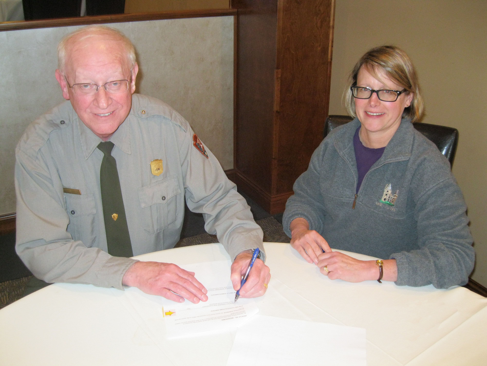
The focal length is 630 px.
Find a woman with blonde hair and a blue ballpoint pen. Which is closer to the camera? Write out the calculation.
Woman with blonde hair: at (382, 188), depth ≈ 146.3 cm
Blue ballpoint pen: at (247, 273), depth ≈ 125.7 cm
Compare the depths: 125.7 < 146.3
Closer to the camera: blue ballpoint pen
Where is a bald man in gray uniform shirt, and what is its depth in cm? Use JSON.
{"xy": [143, 184], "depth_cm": 149.9}
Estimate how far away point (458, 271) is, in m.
1.28
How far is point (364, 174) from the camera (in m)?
1.51
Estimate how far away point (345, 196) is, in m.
1.53
